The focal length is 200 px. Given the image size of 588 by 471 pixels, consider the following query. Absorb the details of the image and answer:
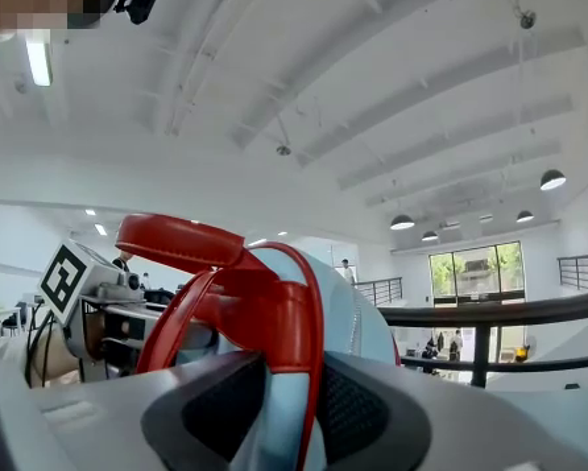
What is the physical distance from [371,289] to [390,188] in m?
3.246

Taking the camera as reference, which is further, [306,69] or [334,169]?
[334,169]

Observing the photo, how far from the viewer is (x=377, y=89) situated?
2.669m

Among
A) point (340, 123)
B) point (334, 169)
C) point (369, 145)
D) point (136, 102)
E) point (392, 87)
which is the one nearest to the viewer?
point (136, 102)

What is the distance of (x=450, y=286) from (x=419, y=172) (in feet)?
14.573

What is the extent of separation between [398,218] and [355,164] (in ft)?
5.502

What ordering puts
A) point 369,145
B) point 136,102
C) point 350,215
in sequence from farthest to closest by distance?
point 350,215 → point 369,145 → point 136,102

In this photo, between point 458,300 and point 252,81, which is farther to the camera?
point 458,300

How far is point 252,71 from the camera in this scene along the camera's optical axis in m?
2.204

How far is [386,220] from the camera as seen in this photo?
7.262 m

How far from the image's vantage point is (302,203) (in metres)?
4.624

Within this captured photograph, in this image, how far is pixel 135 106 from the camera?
2148mm

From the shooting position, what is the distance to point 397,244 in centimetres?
718.5

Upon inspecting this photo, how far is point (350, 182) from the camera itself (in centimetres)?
531.9

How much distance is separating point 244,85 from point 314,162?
250.1 centimetres

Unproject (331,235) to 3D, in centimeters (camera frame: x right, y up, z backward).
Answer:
(99.6, 0.5, -524.5)

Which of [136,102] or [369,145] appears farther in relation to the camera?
[369,145]

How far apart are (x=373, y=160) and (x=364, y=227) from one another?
229.4 centimetres

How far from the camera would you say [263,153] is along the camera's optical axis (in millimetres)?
3865

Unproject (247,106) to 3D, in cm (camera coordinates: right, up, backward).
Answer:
(-70.2, 200.2, -277.2)

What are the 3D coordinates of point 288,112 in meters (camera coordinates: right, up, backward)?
(-0.088, 2.054, -3.088)

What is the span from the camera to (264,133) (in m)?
3.175

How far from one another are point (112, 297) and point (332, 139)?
4.273 meters
